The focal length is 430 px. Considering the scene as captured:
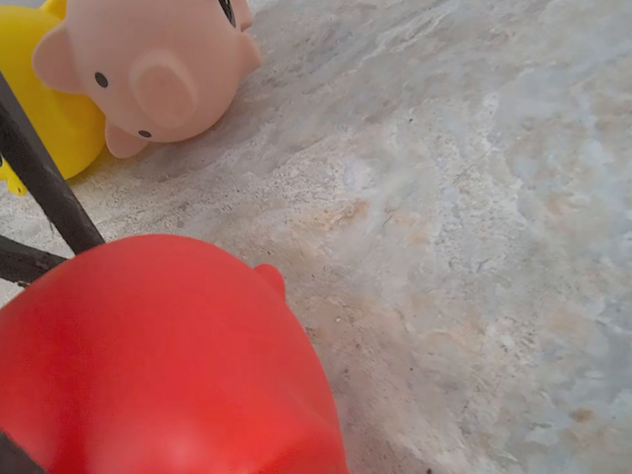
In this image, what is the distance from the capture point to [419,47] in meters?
0.276

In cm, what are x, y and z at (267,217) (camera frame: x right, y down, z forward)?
(-2.7, -0.8, 23.3)

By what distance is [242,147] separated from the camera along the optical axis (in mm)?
276

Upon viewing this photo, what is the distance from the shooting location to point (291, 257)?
8.36 inches

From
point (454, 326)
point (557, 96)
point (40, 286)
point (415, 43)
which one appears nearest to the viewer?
point (40, 286)

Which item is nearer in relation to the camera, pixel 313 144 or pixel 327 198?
pixel 327 198

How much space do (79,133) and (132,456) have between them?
0.842 feet

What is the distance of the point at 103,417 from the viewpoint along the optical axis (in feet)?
0.245

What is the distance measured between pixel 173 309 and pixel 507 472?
0.116m

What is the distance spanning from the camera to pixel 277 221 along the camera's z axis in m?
0.230

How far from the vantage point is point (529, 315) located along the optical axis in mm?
166

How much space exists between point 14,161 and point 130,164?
7.37 inches

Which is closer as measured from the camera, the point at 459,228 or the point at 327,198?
the point at 459,228

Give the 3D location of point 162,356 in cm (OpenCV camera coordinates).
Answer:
(-3.1, 2.2, 8.1)

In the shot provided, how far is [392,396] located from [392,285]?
0.045 metres

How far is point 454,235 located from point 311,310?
0.217 ft

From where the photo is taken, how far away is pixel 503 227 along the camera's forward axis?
7.52 inches

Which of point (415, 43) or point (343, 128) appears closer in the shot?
point (343, 128)

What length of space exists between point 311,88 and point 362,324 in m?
0.160

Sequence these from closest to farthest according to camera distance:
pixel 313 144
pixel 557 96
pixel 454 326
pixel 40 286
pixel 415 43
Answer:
1. pixel 40 286
2. pixel 454 326
3. pixel 557 96
4. pixel 313 144
5. pixel 415 43

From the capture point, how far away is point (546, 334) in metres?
0.161

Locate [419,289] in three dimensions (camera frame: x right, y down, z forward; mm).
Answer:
(41, 22, 183)

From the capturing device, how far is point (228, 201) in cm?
25.0
